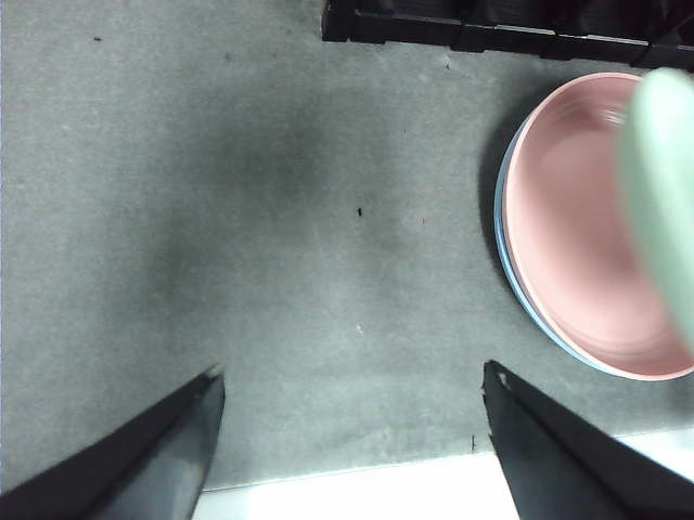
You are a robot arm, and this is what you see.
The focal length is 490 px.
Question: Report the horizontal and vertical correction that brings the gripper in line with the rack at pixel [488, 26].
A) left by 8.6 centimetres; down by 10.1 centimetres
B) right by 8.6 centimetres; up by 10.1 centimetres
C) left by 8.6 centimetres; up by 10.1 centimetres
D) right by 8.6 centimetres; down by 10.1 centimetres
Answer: B) right by 8.6 centimetres; up by 10.1 centimetres

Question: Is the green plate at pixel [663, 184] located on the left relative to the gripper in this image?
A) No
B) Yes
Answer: A) No

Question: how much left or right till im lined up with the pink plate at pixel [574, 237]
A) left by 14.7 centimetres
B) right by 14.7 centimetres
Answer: B) right by 14.7 centimetres

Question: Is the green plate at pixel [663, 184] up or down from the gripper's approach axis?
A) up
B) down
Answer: A) up

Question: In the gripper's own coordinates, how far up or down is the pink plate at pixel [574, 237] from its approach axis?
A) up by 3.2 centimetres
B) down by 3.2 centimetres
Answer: B) down by 3.2 centimetres

